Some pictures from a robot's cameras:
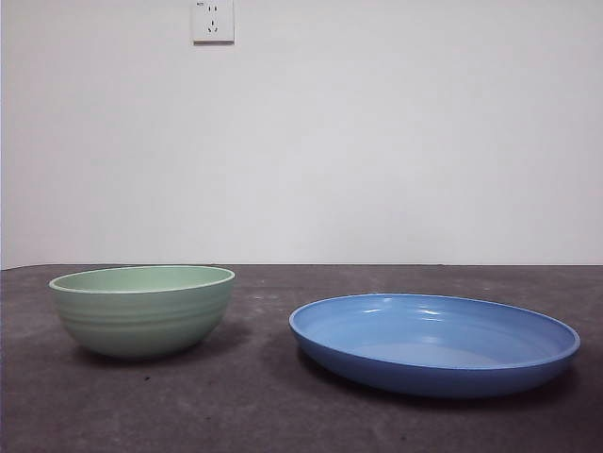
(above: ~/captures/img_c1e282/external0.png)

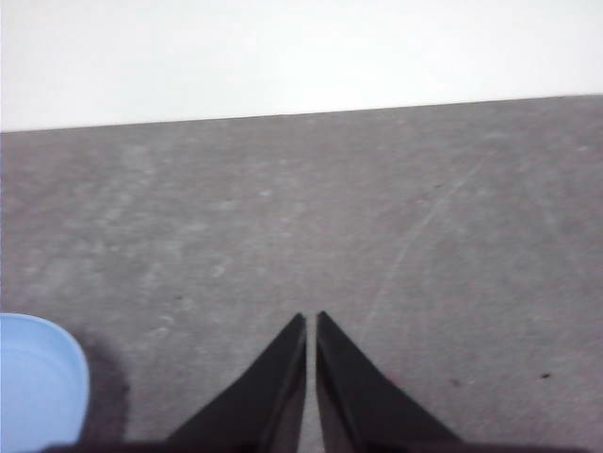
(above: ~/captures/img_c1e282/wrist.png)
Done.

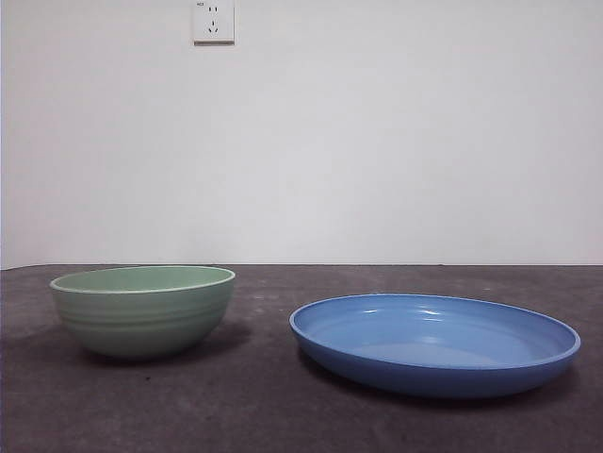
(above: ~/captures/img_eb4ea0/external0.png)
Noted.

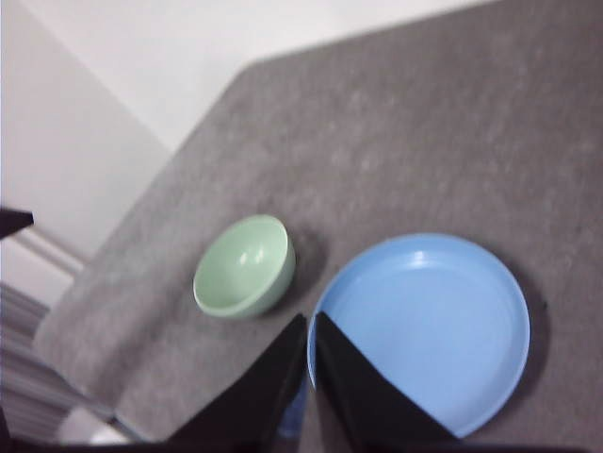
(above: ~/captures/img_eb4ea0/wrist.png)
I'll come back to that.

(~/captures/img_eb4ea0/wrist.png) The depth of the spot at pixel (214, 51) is 1.02 meters.
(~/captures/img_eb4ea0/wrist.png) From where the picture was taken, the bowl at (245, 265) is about 0.56 meters away.
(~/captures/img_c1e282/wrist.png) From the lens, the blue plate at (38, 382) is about 0.26 meters away.
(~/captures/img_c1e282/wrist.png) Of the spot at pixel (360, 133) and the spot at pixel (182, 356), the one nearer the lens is the spot at pixel (182, 356).
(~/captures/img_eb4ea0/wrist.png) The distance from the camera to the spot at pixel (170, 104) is 1.25 meters.
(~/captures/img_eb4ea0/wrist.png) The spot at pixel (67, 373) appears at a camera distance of 0.63 meters.
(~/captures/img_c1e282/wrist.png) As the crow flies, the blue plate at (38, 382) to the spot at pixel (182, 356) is 0.09 meters.
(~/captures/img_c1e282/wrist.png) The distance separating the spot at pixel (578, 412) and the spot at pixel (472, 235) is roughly 0.17 meters.
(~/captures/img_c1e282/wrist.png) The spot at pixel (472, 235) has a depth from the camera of 0.38 meters.
